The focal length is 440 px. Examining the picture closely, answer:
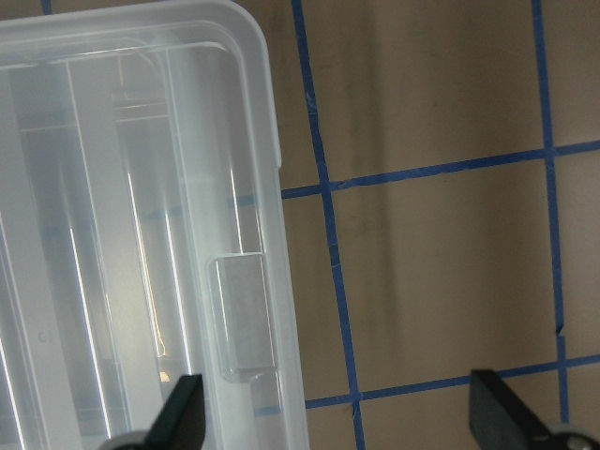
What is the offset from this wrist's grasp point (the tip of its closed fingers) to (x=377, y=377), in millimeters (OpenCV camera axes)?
(73, 113, 328)

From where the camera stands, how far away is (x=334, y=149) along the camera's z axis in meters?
0.45

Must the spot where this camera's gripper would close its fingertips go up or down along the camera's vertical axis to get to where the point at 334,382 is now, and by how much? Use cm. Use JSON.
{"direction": "down", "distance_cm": 11.8}

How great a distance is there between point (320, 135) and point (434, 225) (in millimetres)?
154

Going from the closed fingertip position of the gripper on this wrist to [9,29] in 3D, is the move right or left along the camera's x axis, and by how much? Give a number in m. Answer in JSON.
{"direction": "left", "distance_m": 0.191}

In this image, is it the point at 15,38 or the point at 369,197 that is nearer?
the point at 15,38

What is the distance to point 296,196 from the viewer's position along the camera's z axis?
456 mm

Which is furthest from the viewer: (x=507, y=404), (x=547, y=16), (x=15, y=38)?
(x=547, y=16)

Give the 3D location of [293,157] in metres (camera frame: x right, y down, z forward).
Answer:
(-0.008, -0.070, 0.450)

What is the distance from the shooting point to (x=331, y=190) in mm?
456

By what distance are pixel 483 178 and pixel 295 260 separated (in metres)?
0.21

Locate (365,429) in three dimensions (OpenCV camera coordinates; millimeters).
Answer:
(72, 234, 498)

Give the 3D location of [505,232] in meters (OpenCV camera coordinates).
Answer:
(0.218, 0.007, 0.467)

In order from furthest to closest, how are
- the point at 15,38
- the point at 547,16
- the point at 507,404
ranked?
the point at 547,16
the point at 15,38
the point at 507,404

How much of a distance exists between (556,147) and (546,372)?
251 millimetres

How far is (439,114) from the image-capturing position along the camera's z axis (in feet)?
1.47

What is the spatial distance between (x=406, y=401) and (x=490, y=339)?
0.12 m

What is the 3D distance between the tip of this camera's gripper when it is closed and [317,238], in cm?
30.6

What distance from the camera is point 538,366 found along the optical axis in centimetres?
49.0

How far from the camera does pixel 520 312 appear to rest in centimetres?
48.1

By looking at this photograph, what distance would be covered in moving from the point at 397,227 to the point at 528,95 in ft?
0.62

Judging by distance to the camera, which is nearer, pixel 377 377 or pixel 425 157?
pixel 425 157

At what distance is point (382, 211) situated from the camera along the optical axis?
1.512 ft

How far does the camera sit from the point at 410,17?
1.417 ft

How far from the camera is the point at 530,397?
496mm

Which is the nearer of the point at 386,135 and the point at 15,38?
the point at 15,38

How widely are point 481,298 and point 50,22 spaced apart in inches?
18.02
